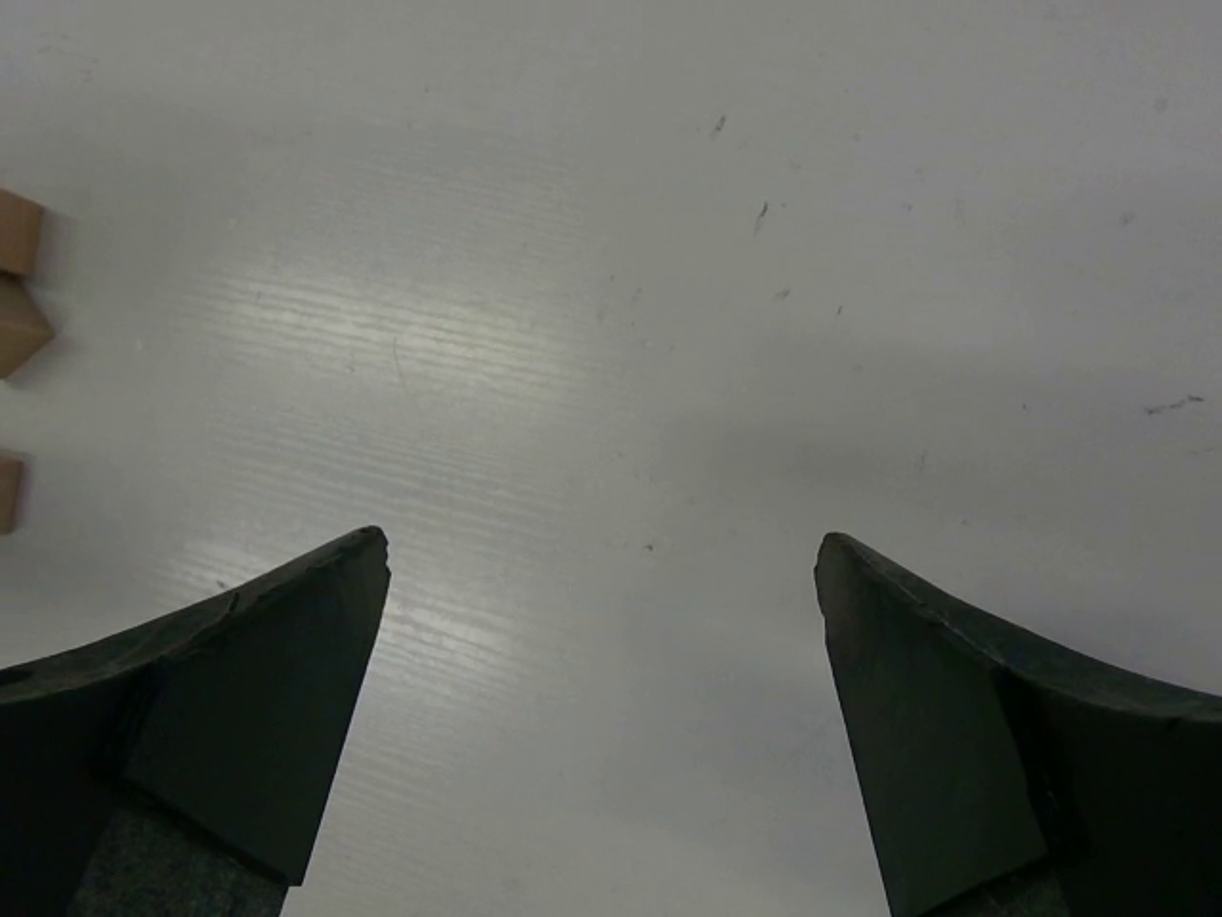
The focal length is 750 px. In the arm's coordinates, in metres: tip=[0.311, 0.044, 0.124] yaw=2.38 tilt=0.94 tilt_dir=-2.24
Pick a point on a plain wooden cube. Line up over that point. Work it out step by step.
Plain wooden cube: at (20, 214)
Spot straight below the gripper: (657, 527)
Gap right in the image ≈ -0.243 m
Gap up in the image ≈ 0.119 m
Image right, in the arm's axes = (cos(yaw), sin(yaw)) = (cos(2.38), sin(2.38)) = (-0.724, 0.690)
Image up, in the arm's axes = (-sin(yaw), cos(yaw)) = (-0.690, -0.724)
Move = gap right × image right + gap up × image up = -0.243 × (-0.724, 0.690) + 0.119 × (-0.690, -0.724) = (0.094, -0.254) m
New position = tip + move = (0.311, 0.044) + (0.094, -0.254) = (0.405, -0.210) m
Length of the move = √(0.094² + (-0.254)²) = 0.271 m
Lined up before the move (within 0.02 m)? 0.271 ≥ 0.02, so no
